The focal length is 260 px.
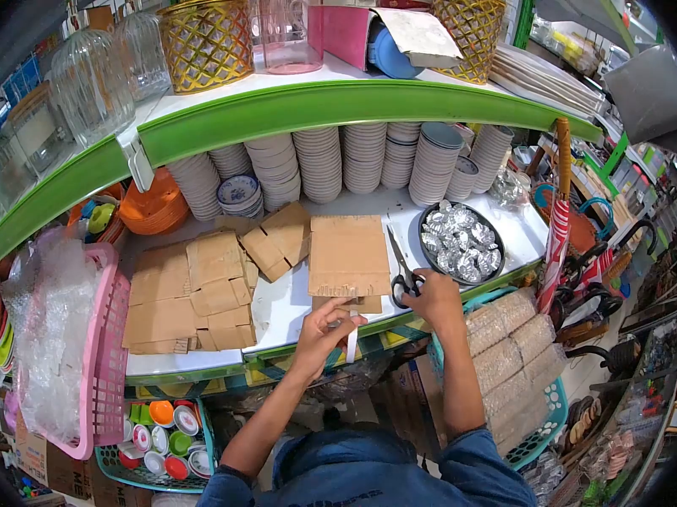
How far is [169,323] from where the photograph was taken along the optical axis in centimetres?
37.6

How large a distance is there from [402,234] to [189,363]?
1.629 ft

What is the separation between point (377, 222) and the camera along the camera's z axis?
465 millimetres

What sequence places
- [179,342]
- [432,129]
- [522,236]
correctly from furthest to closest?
[522,236]
[432,129]
[179,342]

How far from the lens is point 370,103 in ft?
0.697

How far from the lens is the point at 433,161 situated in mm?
493

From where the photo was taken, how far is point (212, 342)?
38.6cm

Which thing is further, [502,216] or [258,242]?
[502,216]

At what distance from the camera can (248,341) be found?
403mm

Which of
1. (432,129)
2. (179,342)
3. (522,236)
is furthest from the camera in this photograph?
(522,236)

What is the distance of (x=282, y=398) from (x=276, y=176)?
1.304 ft

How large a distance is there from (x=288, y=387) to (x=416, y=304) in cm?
23.5

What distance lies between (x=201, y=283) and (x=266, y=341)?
0.483ft

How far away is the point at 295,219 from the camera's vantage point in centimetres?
49.2

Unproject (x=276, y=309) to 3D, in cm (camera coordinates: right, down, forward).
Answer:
(-11.1, 10.2, 45.1)

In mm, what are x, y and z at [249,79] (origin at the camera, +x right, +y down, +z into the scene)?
(-90, -179, 211)

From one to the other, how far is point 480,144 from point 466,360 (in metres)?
0.520

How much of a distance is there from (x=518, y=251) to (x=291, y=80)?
0.633 meters

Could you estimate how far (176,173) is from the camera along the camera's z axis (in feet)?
1.355

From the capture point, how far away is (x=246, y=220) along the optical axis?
1.606 feet

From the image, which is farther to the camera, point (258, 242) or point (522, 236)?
point (522, 236)

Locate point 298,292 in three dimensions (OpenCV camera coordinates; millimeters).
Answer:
(-73, 73, 474)
